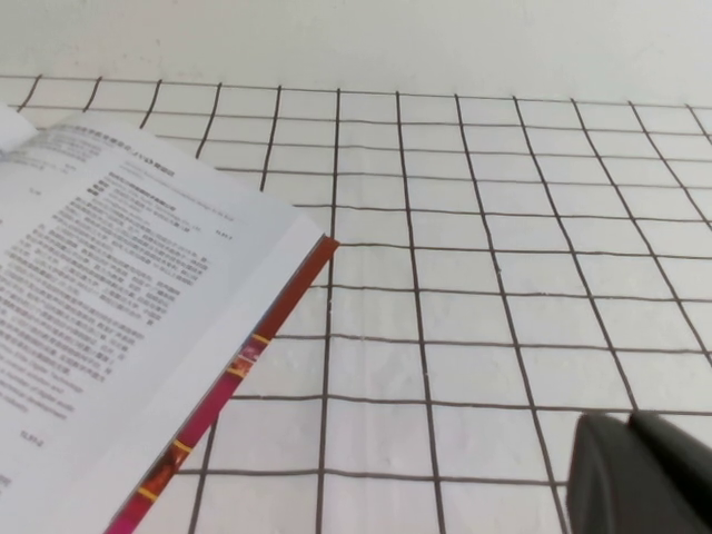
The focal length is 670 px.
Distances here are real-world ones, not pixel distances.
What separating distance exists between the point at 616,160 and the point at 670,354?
0.630 ft

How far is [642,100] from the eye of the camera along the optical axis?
1.820 ft

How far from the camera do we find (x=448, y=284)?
37.1 centimetres

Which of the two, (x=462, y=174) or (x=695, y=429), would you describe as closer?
(x=695, y=429)

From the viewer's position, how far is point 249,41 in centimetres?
52.1

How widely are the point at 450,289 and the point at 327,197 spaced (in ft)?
0.360

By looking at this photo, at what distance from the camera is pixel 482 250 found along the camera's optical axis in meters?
0.397

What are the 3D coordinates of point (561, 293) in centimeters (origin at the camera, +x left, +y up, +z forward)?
(-11.3, -0.6, 37.1)

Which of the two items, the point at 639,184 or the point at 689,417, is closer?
the point at 689,417

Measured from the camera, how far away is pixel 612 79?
54.3 centimetres

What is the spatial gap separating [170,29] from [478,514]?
420mm

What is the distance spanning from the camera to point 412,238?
0.402m

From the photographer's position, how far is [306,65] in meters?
0.534

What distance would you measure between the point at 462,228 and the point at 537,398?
5.24 inches

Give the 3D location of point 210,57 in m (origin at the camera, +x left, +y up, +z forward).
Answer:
(0.111, 0.175, 0.528)

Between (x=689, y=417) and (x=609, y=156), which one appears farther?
(x=609, y=156)

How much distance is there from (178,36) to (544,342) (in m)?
0.362

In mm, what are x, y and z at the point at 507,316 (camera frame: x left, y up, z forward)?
(-81, -18, 354)

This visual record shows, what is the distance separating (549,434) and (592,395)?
34 mm

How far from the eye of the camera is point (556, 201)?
0.440 m

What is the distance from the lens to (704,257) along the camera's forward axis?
403 millimetres
